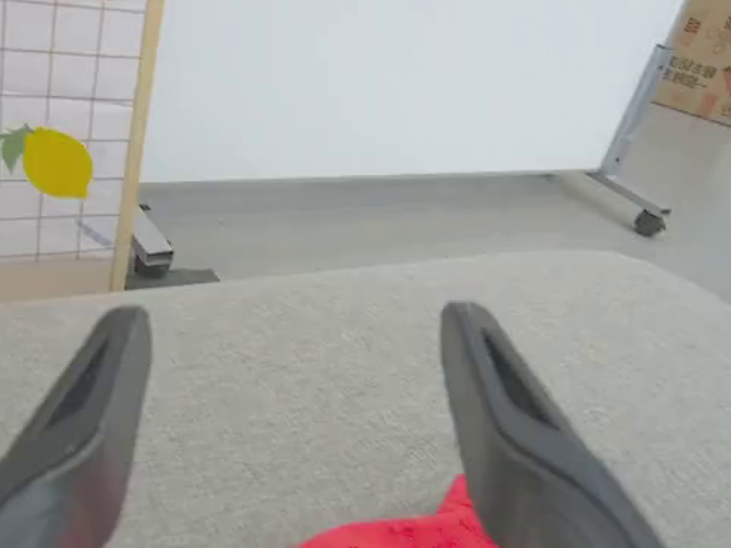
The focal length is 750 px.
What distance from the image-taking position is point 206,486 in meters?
0.288

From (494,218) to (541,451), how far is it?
57.38 inches

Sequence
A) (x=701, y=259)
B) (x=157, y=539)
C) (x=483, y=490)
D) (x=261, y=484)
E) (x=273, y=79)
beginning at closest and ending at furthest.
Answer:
1. (x=483, y=490)
2. (x=157, y=539)
3. (x=261, y=484)
4. (x=273, y=79)
5. (x=701, y=259)

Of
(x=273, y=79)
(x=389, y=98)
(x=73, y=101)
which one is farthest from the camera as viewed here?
(x=389, y=98)

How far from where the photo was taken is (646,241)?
5.384 ft

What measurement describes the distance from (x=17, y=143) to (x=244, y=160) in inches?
17.08

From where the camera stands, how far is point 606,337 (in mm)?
500

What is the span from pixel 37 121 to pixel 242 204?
534 millimetres

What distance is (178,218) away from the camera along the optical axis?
3.943ft

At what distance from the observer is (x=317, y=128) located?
1.212 m

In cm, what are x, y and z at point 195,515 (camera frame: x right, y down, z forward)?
(-6.4, 9.1, 27.5)

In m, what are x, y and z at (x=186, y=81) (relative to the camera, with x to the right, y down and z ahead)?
(-0.254, -0.274, 1.032)

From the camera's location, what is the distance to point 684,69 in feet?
8.412

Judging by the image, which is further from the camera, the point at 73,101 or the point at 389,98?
the point at 389,98

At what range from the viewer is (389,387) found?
1.244 ft

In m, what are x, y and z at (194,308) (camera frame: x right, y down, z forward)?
(-0.094, 0.018, 0.398)

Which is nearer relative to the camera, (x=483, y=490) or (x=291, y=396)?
(x=483, y=490)

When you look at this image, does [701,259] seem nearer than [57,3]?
No

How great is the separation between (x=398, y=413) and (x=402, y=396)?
1.6 cm

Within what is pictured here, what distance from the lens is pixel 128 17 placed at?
77.2cm

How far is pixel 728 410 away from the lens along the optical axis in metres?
0.464

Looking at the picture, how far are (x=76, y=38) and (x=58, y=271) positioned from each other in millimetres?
295

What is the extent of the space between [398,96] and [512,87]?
10.21 inches
